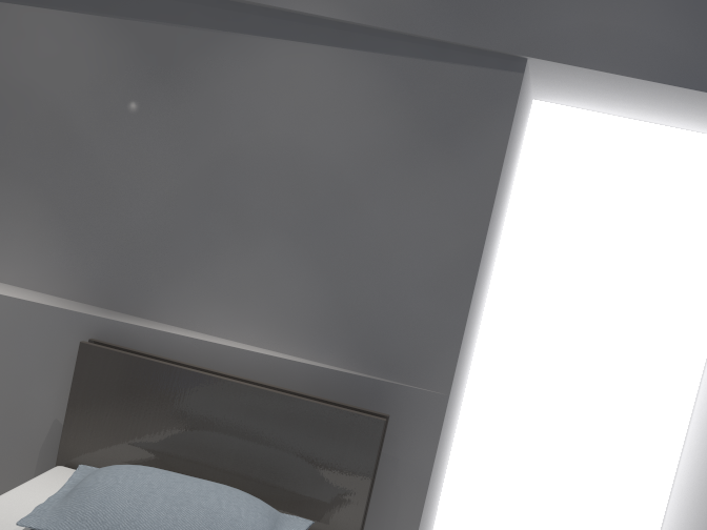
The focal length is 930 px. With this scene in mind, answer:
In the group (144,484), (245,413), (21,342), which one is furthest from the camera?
(21,342)

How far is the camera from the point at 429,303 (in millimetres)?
3024

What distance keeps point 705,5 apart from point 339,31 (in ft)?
3.69

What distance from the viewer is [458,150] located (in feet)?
9.78

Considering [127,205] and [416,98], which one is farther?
[127,205]

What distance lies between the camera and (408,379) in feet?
10.0

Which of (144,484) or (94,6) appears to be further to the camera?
(94,6)

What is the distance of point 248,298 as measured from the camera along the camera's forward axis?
3150 mm

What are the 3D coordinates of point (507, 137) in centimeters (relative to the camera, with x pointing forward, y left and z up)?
(295, -49, 40)

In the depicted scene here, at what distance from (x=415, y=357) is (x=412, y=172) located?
0.60m

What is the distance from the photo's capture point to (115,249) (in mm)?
3238

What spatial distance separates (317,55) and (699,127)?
5.33ft

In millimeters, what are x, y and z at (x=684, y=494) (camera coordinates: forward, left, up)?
(3671, -1329, -923)

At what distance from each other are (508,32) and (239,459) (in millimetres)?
1576

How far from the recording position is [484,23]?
2.90 metres

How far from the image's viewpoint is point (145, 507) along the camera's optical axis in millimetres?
2516

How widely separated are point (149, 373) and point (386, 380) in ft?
2.51

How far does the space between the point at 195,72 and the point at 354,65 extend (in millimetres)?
538

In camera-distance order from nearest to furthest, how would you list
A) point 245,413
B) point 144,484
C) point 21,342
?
1. point 144,484
2. point 245,413
3. point 21,342

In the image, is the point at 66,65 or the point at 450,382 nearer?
the point at 450,382

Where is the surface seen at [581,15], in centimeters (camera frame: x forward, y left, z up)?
(285, -69, 76)

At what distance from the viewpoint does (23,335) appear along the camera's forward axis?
3.15 metres

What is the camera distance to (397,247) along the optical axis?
304 cm
